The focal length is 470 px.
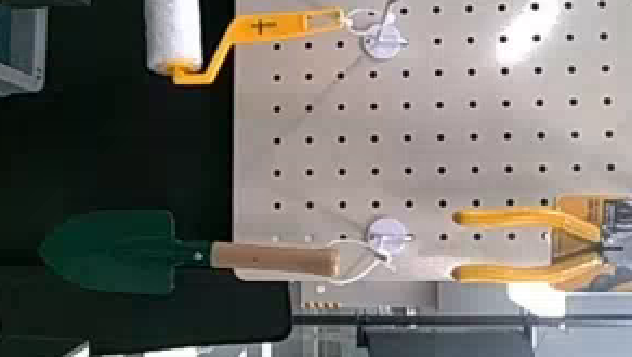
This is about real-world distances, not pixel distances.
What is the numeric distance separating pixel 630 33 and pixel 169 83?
1.374 feet

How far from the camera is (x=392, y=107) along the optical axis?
16.36 inches

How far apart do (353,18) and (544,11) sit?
0.169m

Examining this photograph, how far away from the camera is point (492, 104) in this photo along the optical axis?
410 millimetres

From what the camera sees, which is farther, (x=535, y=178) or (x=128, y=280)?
(x=535, y=178)

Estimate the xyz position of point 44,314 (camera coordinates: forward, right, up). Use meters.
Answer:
(0.458, -0.267, -0.134)

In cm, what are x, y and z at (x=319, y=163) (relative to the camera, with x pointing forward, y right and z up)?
(41.6, 0.3, 1.3)

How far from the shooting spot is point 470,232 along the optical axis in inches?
15.86

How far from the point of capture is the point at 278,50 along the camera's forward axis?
0.427 metres

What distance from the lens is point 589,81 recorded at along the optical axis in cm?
40.5

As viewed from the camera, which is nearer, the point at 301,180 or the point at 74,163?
the point at 301,180

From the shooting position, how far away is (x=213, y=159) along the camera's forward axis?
0.439 metres

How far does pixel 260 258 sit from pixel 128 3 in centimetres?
30.2

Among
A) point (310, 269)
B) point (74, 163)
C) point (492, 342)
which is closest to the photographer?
point (310, 269)

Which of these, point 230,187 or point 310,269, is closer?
point 310,269

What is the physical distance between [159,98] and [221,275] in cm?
18.0

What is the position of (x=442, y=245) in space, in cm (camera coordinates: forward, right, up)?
(40.4, 10.9, -5.8)

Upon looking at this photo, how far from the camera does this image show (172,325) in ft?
1.475

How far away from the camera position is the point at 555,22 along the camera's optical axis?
0.410 meters

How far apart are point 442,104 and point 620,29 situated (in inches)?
6.64

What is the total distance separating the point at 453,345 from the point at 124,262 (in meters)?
2.152

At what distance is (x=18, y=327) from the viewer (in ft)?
1.523

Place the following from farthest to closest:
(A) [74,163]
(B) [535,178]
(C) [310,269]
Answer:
(A) [74,163]
(B) [535,178]
(C) [310,269]
